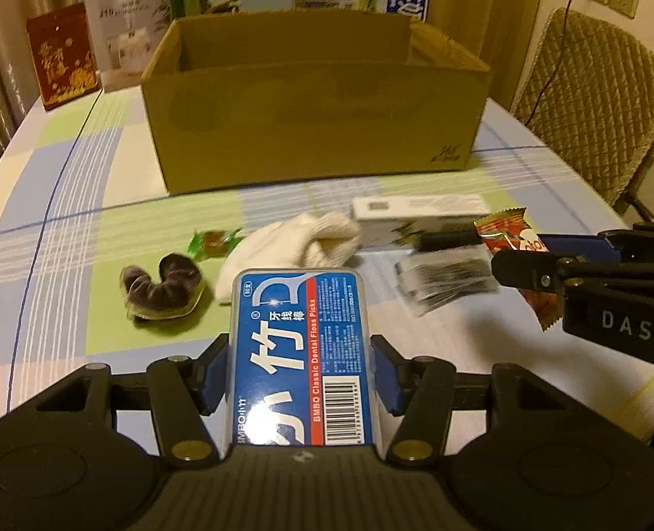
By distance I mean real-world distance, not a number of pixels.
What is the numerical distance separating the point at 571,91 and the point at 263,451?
104.0cm

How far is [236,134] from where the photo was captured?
0.320 m

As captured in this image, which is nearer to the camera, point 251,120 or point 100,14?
point 251,120

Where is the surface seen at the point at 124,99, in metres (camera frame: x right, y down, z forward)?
(-0.318, -0.262, 0.493)

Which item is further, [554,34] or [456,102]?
[554,34]

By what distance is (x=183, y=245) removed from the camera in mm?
317

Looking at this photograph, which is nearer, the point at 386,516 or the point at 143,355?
the point at 386,516

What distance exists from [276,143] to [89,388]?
29.9cm

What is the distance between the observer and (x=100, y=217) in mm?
331

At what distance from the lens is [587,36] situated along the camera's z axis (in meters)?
0.627

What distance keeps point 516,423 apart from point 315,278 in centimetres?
9.9

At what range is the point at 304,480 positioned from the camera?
0.179 feet

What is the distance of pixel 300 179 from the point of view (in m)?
0.386

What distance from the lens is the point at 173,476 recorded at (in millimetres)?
53

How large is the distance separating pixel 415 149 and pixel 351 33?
0.215m

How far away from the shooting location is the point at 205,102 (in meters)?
0.288

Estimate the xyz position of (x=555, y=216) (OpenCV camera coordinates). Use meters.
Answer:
(0.266, -0.054, 0.379)
